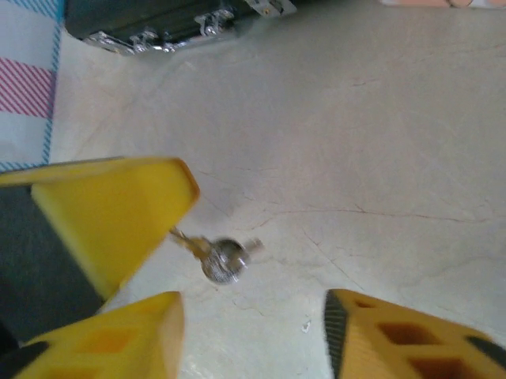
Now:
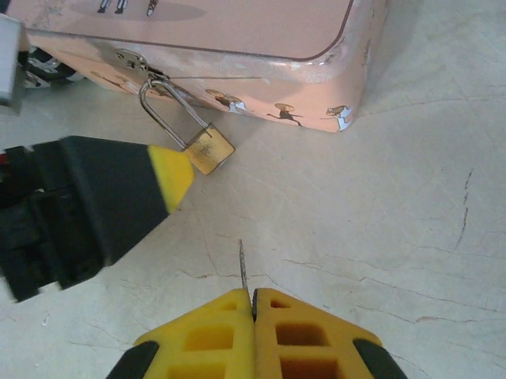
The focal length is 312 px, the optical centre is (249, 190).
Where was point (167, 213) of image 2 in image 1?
moved
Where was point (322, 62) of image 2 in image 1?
out of view
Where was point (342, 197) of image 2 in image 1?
out of view
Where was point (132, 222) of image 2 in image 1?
moved
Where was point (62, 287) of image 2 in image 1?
moved
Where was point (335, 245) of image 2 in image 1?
out of view
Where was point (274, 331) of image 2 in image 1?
on the gripper
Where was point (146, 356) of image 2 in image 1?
on the gripper
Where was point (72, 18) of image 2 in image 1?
out of view
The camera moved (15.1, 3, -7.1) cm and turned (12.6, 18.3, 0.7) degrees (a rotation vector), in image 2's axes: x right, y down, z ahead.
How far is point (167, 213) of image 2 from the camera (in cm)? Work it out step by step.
Same point in image 1: it moved, so can't triangulate
Depth ≈ 15.3 cm
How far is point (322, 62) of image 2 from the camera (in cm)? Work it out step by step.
Same point in image 1: out of view, so can't triangulate
Depth ≈ 12.8 cm
